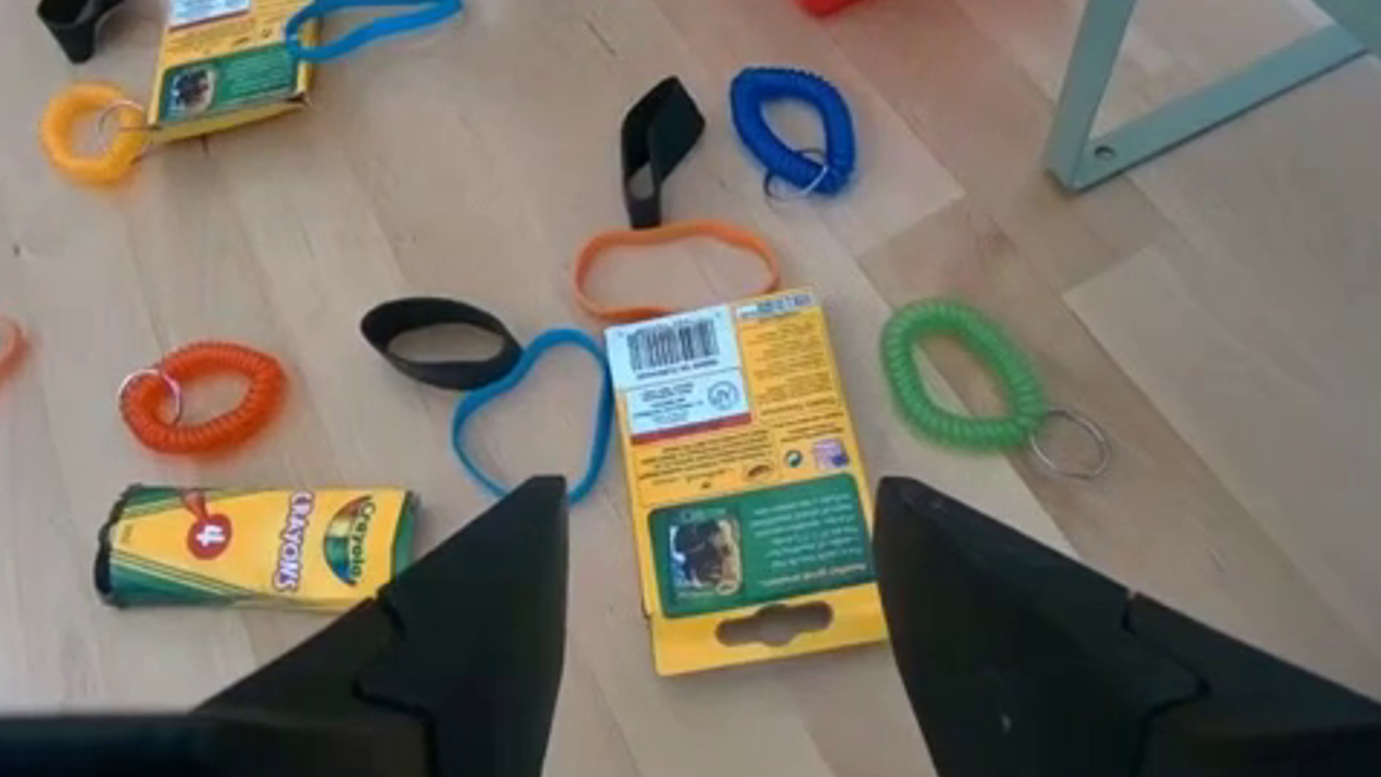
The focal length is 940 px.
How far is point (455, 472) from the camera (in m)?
0.310
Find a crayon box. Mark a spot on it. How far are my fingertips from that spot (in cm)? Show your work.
Where the fingertips would meet: at (737, 519), depth ≈ 10.9 cm
Crayon box: at (755, 480), depth ≈ 28.1 cm
Forward = object depth − fingertip depth = 28.1 − 10.9 = 17.2 cm
Right of the fingertips ≈ 2.2 cm
Down from the fingertips ≈ 1.8 cm
Total distance = √(forward² + right² + down²) = √(17.2² + 2.2² + 1.8²) = 17.4 cm
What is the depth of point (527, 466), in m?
0.307
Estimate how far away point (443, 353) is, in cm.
32.7
